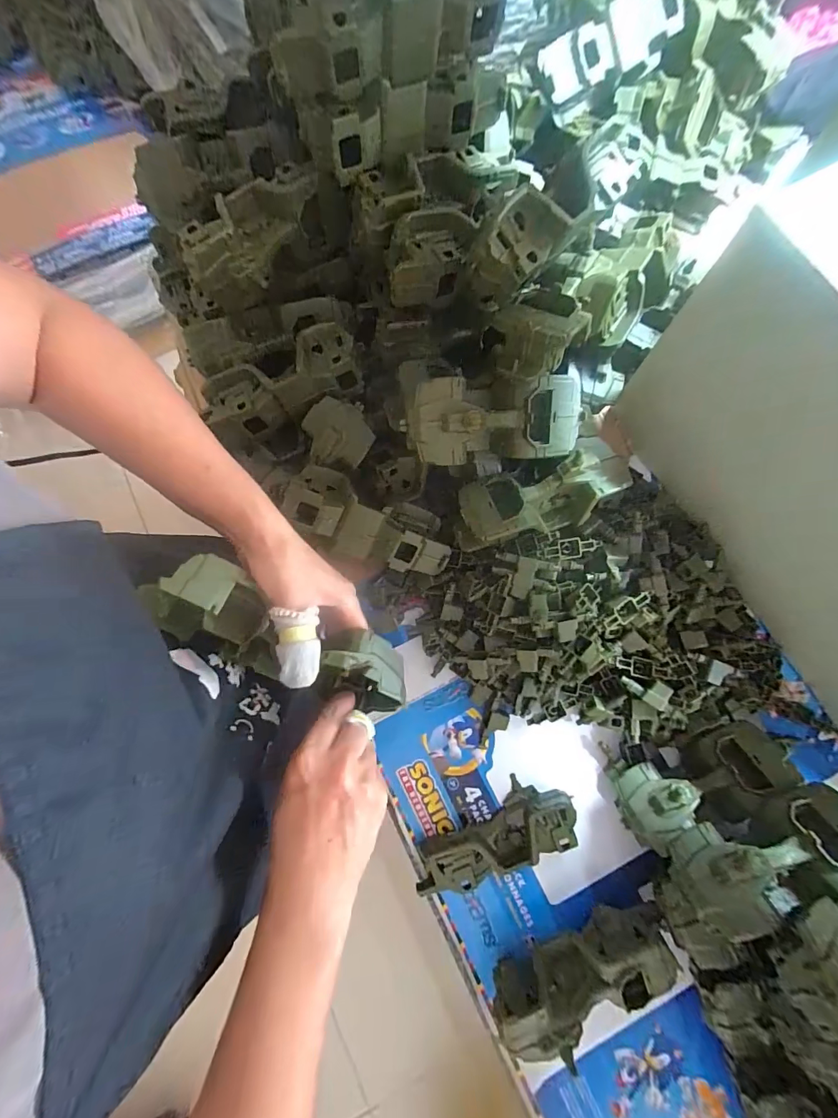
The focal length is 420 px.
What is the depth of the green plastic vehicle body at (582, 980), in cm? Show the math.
Opposite edges: (498, 1036), (670, 947)
Actual size ≈ 19.0 cm
Apparent size = √((670 - 498)² + (1036 - 947)²) = 194 px
Distance from the camera = focal length × actual size / apparent size = 420 × 19.0 / 194 = 41.1 cm
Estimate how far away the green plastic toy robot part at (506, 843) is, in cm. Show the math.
Opposite edges: (416, 885), (576, 814)
Actual size ≈ 19.1 cm
Apparent size = √((576 - 416)² + (885 - 814)²) = 175 px
Distance from the camera = focal length × actual size / apparent size = 420 × 19.1 / 175 = 45.8 cm
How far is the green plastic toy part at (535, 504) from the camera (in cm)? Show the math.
Opposite edges: (456, 531), (628, 468)
Actual size ≈ 19.2 cm
Apparent size = √((628 - 456)² + (531 - 468)²) = 183 px
Distance from the camera = focal length × actual size / apparent size = 420 × 19.2 / 183 = 44.1 cm
